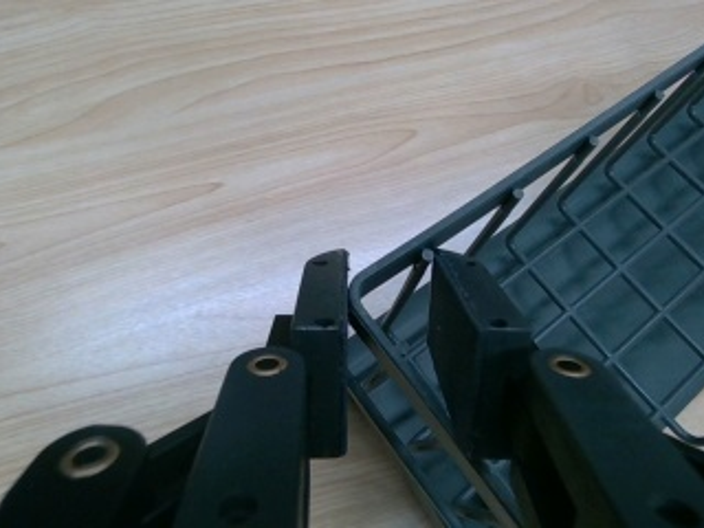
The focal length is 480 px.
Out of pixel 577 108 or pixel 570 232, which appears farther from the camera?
pixel 577 108

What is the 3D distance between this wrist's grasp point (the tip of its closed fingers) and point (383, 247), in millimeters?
100

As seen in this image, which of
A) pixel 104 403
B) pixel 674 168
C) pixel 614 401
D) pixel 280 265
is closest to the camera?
pixel 614 401

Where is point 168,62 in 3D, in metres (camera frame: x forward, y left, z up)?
(0.241, 0.094, 0.103)

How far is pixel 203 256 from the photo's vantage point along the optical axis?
0.202 metres

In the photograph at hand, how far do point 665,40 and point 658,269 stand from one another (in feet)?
0.528

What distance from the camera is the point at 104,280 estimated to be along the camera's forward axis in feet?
0.634

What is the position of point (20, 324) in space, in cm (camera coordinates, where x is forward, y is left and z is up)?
(18.3, 12.9, -2.4)

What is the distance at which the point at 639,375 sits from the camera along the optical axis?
0.199m

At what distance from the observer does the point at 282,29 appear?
25.7 centimetres

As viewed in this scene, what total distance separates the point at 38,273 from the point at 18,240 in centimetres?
1.9

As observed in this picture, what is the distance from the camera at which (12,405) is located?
0.171 m

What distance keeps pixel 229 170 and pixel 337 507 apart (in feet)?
0.488

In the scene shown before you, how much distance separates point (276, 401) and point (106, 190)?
184mm

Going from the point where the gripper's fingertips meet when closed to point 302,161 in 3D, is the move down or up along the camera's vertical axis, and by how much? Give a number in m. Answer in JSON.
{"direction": "up", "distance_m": 0.056}

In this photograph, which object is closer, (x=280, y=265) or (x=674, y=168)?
(x=280, y=265)

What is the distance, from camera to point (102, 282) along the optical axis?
0.633 ft

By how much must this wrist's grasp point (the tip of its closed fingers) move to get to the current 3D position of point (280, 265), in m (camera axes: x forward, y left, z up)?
(0.091, 0.038, 0.007)

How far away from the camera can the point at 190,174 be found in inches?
8.53

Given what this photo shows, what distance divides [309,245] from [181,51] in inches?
5.04

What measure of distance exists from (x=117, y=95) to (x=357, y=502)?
21.3cm

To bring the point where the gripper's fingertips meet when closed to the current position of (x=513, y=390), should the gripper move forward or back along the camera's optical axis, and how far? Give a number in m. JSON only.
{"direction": "back", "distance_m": 0.038}

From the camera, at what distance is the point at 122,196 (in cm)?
20.9

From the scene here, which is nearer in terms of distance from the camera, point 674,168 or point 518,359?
point 518,359

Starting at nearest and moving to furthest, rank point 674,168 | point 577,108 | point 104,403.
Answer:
point 104,403
point 674,168
point 577,108

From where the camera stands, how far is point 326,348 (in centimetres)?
7.6

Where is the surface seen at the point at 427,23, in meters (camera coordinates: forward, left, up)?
(0.270, -0.043, 0.136)
